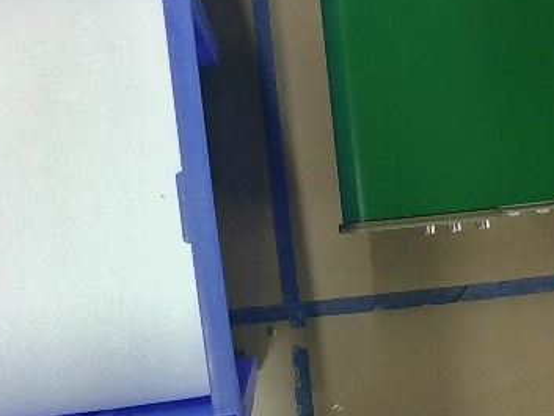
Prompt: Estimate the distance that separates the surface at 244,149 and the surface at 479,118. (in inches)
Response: Approximately 5.6 in.

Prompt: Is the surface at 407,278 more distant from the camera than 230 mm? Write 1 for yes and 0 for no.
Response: 1

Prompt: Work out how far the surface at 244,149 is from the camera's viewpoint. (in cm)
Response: Approximately 44.2 cm.

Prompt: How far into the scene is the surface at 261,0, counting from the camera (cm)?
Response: Approximately 44.4 cm.

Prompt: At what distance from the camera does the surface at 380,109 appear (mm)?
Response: Approximately 370 mm.

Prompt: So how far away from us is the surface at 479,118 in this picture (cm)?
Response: Approximately 36.8 cm.

